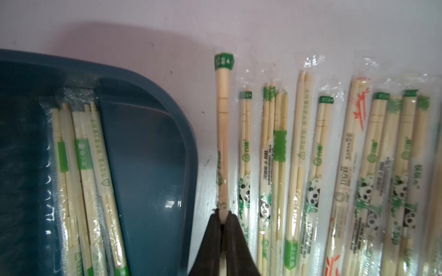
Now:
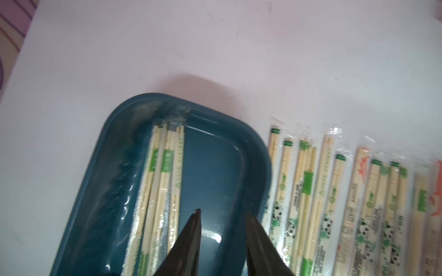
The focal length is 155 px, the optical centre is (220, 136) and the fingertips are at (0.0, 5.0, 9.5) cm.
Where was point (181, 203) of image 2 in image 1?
[118, 203]
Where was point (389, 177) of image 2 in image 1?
[401, 114]
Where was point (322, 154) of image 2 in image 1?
[298, 101]
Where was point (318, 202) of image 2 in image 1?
[297, 169]
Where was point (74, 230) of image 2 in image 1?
out of view
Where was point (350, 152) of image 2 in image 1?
[340, 88]
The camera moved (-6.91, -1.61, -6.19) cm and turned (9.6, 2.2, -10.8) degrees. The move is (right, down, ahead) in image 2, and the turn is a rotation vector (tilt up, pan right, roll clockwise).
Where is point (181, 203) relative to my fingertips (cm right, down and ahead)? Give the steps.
Match in image 1: (118, 203)
Lens distortion: small
With the camera's turn undone = (118, 203) rotated by (-9.6, -2.2, 10.8) degrees = (85, 215)
Disparity in x = 85 - 181 = -96 px
Pixels from centre = 85 - 220 = -135 px
Depth = (focal length · move right - pixels from centre · move ahead) / disparity = (155 · (-6.91) - (-135) · (-6.19)) / (-96) = (-1071.05 - 835.65) / (-96) = -1906.7 / (-96) = 19.9 cm
Right of the camera ≈ -5.1 cm
Down from the camera ≈ 8.1 cm
From the fingertips = (right, down, depth) - fingertips = (-5.1, 8.1, 19.9) - (0.0, 5.0, 9.5) = (-5.1, 3.1, 10.4) cm
Would closing now pinch that exact spot? no
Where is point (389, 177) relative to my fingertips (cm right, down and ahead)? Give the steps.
Match in image 1: (401, 114)
Lens distortion: small
With the camera's turn undone = (401, 114) rotated by (-9.6, -2.2, 10.8) degrees = (387, 173)
Disparity in y = 173 - 177 = -4 px, too small to triangulate
Estimated depth ≈ 20.9 cm
Right of the camera ≈ 22.9 cm
Down from the camera ≈ 5.3 cm
From the fingertips = (right, down, depth) - fingertips = (22.9, 5.3, 20.9) - (0.0, 5.0, 9.5) = (22.9, 0.3, 11.4) cm
Would closing now pinch that exact spot? no
